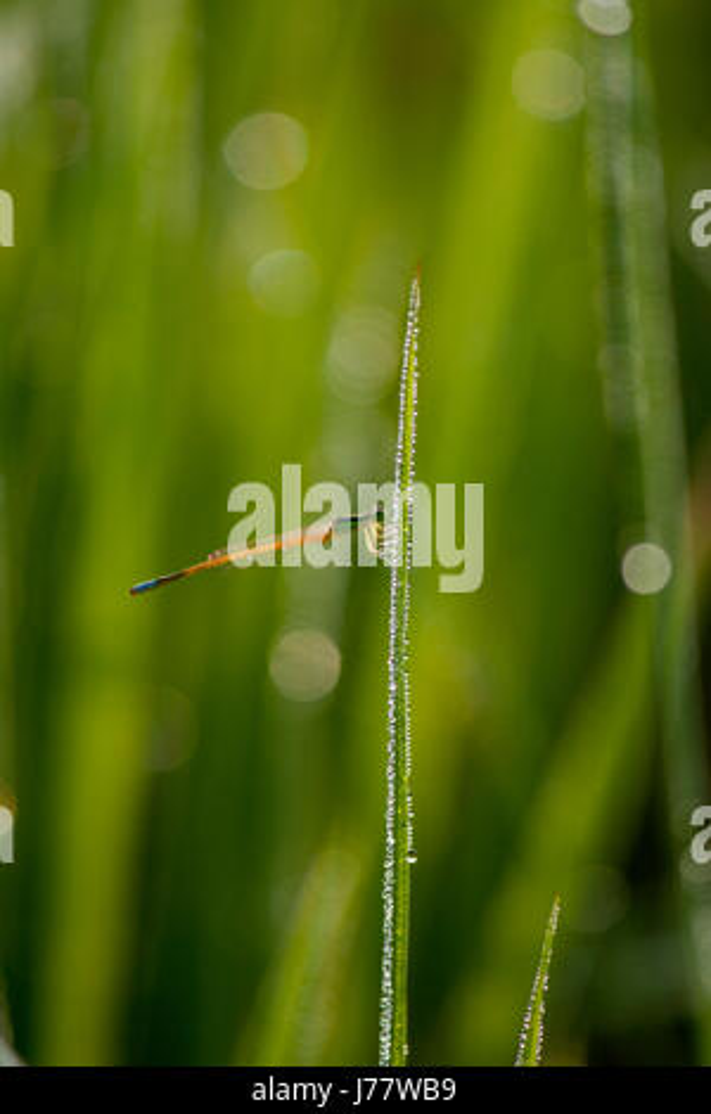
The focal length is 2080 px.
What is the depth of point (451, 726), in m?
0.225
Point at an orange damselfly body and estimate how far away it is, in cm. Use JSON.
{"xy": [278, 546], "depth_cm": 21.0}
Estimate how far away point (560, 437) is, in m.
0.242
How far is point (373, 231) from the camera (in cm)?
25.9
